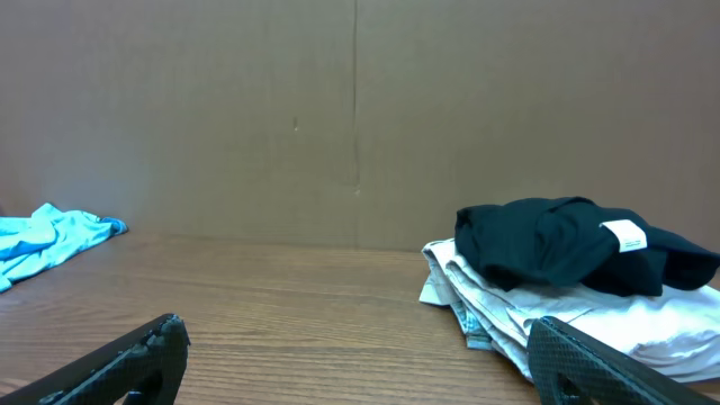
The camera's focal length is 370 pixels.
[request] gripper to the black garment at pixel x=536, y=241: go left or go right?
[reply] right
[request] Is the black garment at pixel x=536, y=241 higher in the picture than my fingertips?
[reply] yes
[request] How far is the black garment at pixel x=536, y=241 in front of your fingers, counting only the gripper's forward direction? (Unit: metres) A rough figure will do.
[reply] 0.25
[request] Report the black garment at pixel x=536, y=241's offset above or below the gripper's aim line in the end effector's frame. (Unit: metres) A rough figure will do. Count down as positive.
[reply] 0.12
